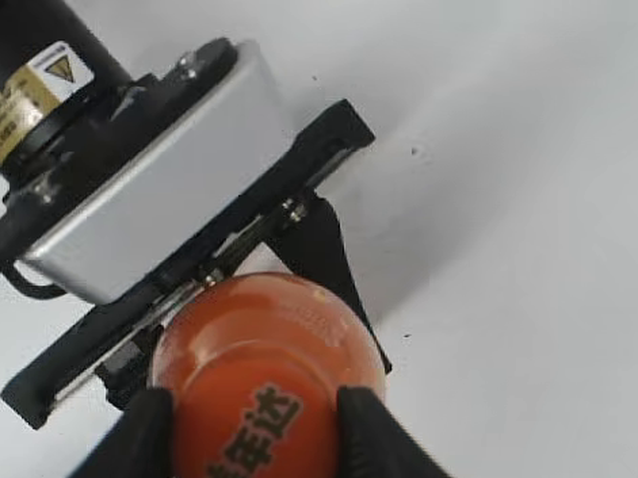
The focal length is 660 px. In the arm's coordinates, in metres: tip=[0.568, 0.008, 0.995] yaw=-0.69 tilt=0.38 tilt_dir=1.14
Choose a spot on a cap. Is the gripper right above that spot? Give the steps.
Cap: pixel (253, 433)
Going straight down, the gripper lands at: (256, 440)
Error right in the image ≈ 0.001 m
Error up in the image ≈ 0.006 m
Image right, in the arm's axes = (cos(yaw), sin(yaw)) = (cos(-0.69), sin(-0.69)) = (0.771, -0.637)
Image up, in the arm's axes = (-sin(yaw), cos(yaw)) = (0.637, 0.771)
Move = error right * image right + error up * image up = 0.001 * (0.771, -0.637) + 0.006 * (0.637, 0.771) = (0.005, 0.004) m
New position = tip + move = (0.568, 0.008) + (0.005, 0.004) = (0.573, 0.012) m
Length of the move = sqrt(0.005^2 + 0.004^2) = 0.006 m
Lined up (within 0.02 m)? 0.006 < 0.02, so yes
